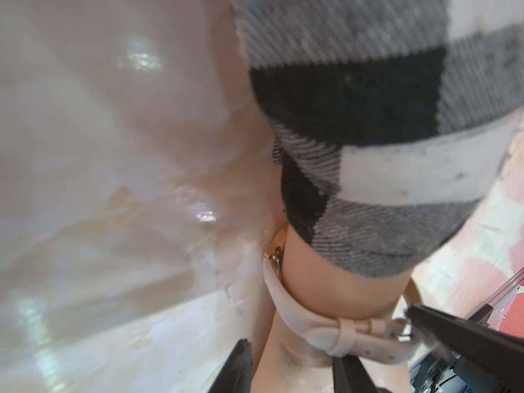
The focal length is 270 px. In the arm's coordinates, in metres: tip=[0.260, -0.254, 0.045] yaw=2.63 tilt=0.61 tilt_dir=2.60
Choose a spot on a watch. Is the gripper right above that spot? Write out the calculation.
Watch: at (310, 323)
Spot straight below the gripper: (254, 292)
Gap right in the picture ≈ 0.002 m
Gap up in the picture ≈ 0.017 m (measured parallel to the ground, though from here the point appears below the landing spot)
Picture right, in the arm's axes = (cos(yaw), sin(yaw)) = (cos(2.63), sin(2.63)) = (-0.872, 0.490)
Picture up, in the arm's axes = (-sin(yaw), cos(yaw)) = (-0.490, -0.872)
Move = gap right × picture right + gap up × picture up = 0.002 × (-0.872, 0.490) + 0.017 × (-0.490, -0.872) = (-0.010, -0.014) m
Target = tip + move = (0.260, -0.254) + (-0.010, -0.014) = (0.250, -0.268) m
Distance to move = √((-0.010)² + (-0.014)²) = 0.017 m
Lined up (within 0.02 m)? 0.017 < 0.02, so yes
